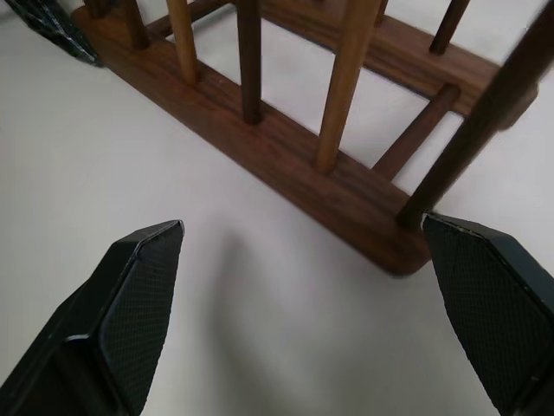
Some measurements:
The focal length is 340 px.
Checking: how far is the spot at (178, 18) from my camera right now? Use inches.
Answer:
5.7 inches
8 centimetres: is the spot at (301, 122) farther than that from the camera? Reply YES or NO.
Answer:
YES
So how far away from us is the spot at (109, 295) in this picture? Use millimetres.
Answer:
61 millimetres
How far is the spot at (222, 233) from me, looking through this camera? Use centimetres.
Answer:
14.8 centimetres
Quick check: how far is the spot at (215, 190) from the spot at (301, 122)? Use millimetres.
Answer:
62 millimetres
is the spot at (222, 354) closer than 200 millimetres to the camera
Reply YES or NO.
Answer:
YES
